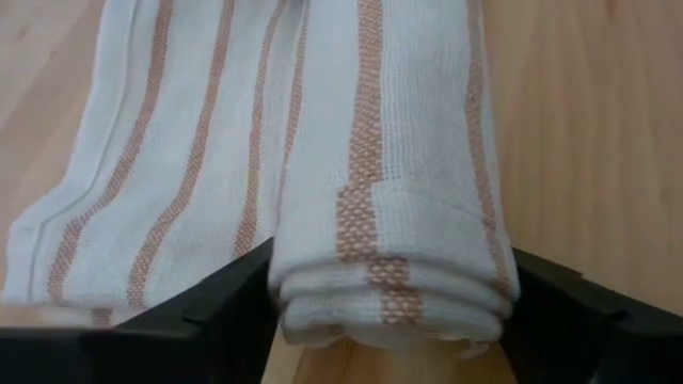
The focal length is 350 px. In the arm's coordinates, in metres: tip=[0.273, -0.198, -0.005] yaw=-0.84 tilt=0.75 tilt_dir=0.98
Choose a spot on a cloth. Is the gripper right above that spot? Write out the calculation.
Cloth: pixel (370, 188)
Spot straight below the gripper: (376, 256)
Gap right in the picture: about 0.005 m
Gap up in the picture: about 0.006 m
Picture right, in the arm's axes = (cos(yaw), sin(yaw)) = (cos(-0.84), sin(-0.84)) = (0.667, -0.745)
Picture up, in the arm's axes = (-sin(yaw), cos(yaw)) = (0.745, 0.667)
Move = gap right * picture right + gap up * picture up = 0.005 * (0.667, -0.745) + 0.006 * (0.745, 0.667) = (0.008, 0.000) m
New position = tip + move = (0.273, -0.198) + (0.008, 0.000) = (0.281, -0.198) m
Distance to move = sqrt(0.008^2 + 0.000^2) = 0.008 m
Lined up (within 0.02 m)? 0.008 < 0.02, so yes
